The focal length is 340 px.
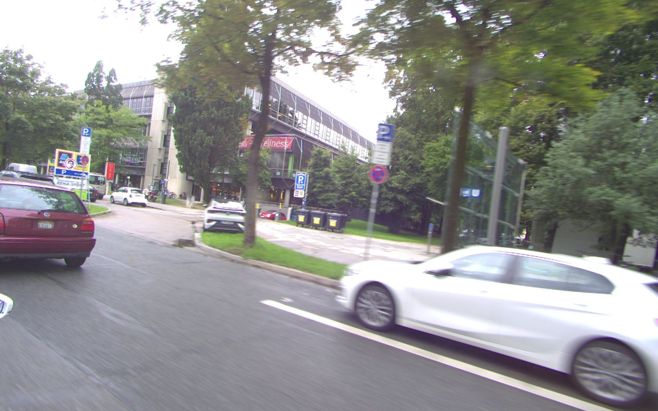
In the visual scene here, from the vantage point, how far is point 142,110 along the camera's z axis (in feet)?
188

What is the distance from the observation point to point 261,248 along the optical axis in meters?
10.3

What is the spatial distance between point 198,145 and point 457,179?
102 ft

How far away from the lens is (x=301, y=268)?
8.55 m

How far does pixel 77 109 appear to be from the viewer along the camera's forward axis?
21.6 metres

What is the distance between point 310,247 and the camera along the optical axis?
13.8 meters

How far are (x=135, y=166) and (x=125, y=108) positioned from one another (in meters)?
12.1

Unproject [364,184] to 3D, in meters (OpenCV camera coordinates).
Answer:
(3.51, -2.96, 34.88)

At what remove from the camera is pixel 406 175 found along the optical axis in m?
34.2

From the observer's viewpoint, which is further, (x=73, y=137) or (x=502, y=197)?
(x=73, y=137)

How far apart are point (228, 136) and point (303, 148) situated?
34.5 feet

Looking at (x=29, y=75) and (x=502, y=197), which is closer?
(x=502, y=197)

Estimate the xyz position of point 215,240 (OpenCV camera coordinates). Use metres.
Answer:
(-4.13, 0.88, 12.09)

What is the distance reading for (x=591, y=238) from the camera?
28.3m

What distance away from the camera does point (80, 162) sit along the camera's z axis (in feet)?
60.2

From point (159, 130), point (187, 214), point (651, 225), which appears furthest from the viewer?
point (159, 130)

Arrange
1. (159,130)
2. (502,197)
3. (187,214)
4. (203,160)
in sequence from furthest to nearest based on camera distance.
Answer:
(159,130), (203,160), (187,214), (502,197)

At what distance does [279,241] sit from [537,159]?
16.7 metres

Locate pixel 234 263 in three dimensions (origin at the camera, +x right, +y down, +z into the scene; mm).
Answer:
(-2494, 1223, 8826)

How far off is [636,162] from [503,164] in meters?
4.74

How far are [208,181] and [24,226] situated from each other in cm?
3393

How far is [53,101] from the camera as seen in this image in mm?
20215

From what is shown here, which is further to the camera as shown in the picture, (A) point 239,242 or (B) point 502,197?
(B) point 502,197
